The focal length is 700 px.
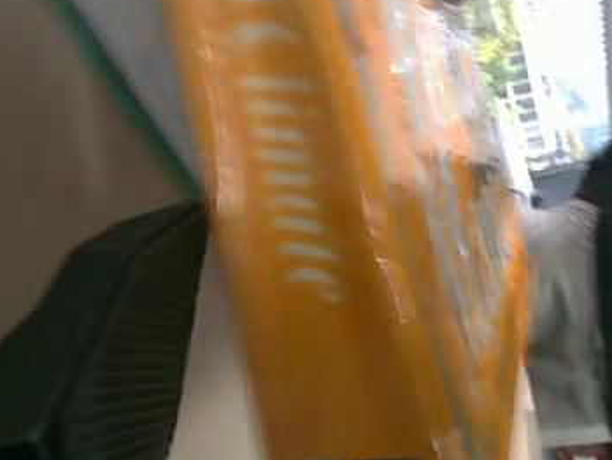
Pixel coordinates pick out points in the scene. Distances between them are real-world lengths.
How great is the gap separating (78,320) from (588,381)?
3.099 ft

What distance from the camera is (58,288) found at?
0.075 m

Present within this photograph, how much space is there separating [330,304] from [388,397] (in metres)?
0.012

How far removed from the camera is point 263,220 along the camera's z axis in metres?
0.078

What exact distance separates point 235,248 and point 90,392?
2.1cm

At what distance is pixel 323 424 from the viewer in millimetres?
81

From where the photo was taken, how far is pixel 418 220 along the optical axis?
0.090 m

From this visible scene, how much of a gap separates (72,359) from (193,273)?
3.0 cm

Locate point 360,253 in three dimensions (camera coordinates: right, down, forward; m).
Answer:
(0.006, 0.002, 0.077)

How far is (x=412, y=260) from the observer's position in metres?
0.082

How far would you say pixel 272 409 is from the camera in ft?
0.273

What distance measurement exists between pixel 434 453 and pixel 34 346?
4.4 centimetres

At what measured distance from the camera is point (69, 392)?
0.212 ft

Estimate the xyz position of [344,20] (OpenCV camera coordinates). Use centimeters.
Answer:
(0.5, -2.5, 7.9)

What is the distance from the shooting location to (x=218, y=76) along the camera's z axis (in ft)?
0.256

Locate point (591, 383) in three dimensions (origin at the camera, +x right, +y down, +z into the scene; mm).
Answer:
(379, 204, 905)

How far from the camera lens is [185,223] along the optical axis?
9.1cm
